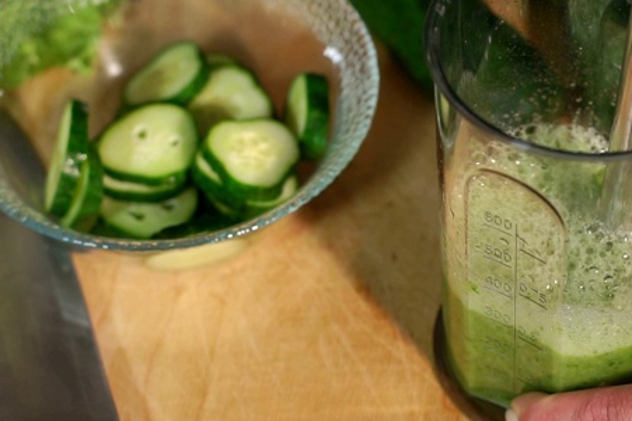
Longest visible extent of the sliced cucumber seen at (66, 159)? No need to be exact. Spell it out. Four centimetres
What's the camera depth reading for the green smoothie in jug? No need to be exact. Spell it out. Fifty-two centimetres
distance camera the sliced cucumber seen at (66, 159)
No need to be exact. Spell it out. Sixty-three centimetres
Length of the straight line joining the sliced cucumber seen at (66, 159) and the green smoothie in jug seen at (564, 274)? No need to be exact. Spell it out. Twenty-one centimetres
